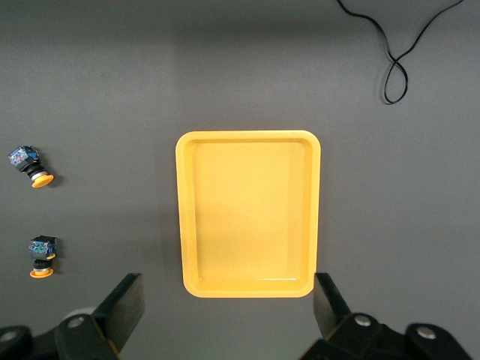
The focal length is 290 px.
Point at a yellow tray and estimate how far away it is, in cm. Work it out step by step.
Pixel: (249, 184)
Endpoints: (248, 131), (248, 297)
Size in the image = 297 - 131 = 166 px
Physical size ≈ 33.0 cm
Depth = focal length * physical size / size in the image = 290 * 33.0 / 166 = 57.7 cm
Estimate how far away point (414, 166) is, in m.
0.549
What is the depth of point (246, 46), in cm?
51.7
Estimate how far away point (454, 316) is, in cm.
60.7
